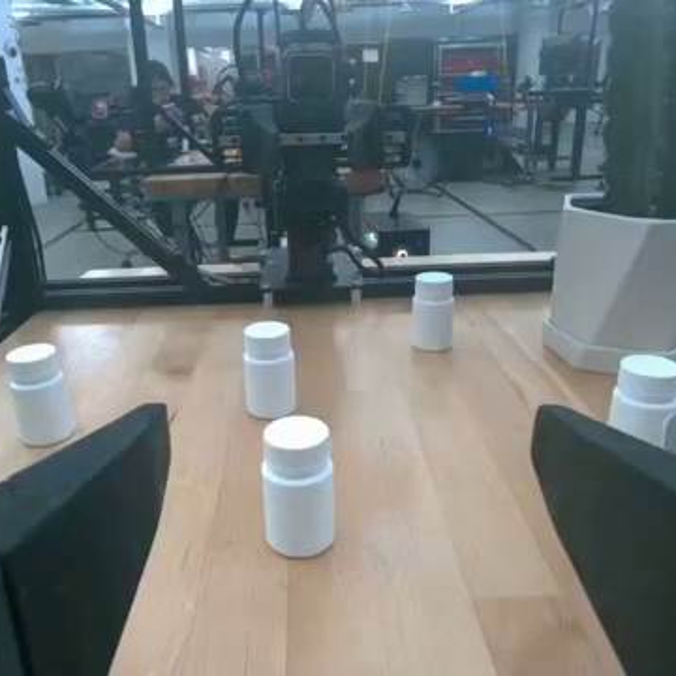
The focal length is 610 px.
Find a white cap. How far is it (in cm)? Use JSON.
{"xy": [295, 432], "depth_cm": 33.4}
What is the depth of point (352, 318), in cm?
69.6
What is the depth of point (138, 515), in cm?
8.9
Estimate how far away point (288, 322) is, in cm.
69.8
